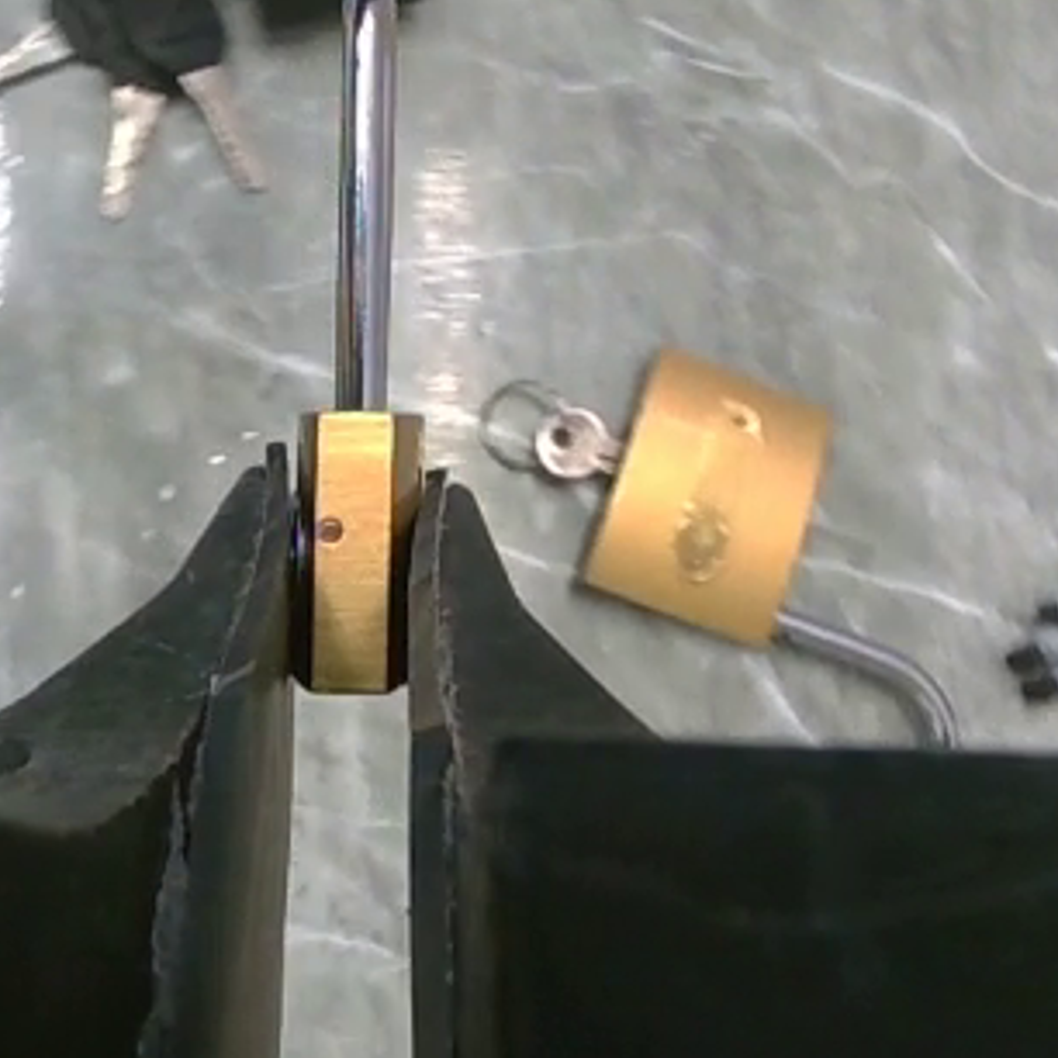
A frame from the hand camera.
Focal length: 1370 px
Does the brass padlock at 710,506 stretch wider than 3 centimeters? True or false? True
